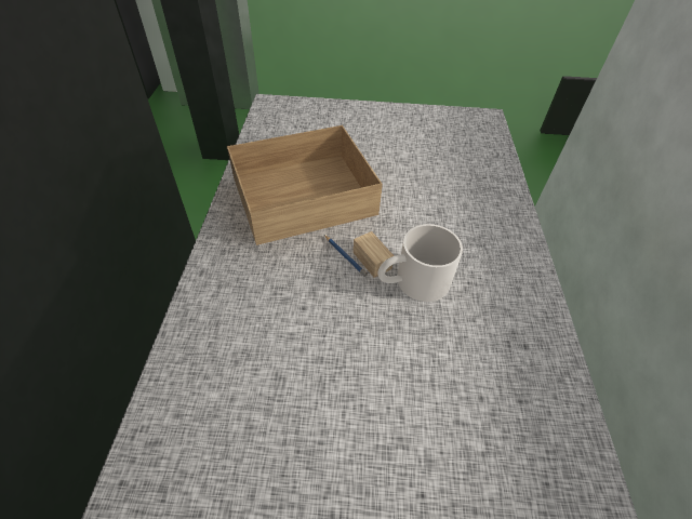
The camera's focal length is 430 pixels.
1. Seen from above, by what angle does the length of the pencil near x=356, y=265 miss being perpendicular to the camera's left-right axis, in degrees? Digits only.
40
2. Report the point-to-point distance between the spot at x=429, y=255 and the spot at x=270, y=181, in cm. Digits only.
32.5
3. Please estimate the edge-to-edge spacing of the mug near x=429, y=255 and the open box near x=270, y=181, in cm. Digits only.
11.2
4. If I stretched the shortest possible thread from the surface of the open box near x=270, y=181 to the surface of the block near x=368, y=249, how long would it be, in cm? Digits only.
6.0
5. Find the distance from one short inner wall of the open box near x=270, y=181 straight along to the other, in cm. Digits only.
20.8
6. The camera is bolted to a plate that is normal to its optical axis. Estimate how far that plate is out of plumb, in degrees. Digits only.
49
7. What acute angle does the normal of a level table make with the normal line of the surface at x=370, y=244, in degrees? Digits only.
0
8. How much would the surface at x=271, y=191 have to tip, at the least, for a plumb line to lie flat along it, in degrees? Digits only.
90
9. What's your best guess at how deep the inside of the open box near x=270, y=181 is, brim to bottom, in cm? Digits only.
6.5
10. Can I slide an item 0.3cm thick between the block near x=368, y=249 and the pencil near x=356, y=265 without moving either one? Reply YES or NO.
YES
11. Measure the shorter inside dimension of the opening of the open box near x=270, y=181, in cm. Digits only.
17.6
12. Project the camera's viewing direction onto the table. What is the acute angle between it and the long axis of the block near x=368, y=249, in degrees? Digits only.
34
